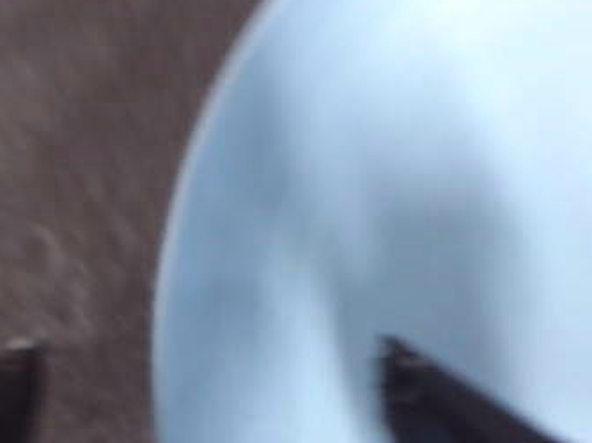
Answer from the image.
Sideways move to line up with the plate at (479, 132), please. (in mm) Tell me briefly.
It's 52 mm right.
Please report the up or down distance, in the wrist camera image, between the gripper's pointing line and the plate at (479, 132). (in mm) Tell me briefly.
Go 28 mm up.
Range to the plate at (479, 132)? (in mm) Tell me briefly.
160 mm.
